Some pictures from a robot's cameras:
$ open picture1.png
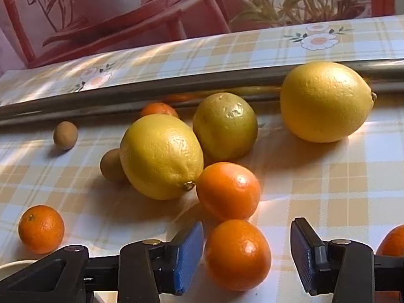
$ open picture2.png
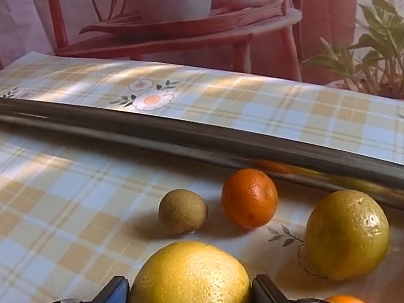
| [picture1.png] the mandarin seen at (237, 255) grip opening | 1.4 inches |
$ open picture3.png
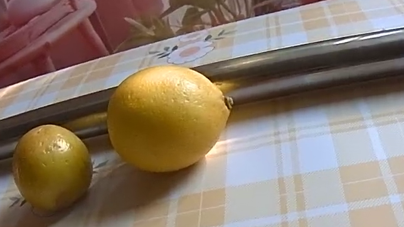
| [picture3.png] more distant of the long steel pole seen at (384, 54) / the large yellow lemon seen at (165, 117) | the long steel pole |
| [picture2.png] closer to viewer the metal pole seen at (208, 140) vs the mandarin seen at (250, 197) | the mandarin |
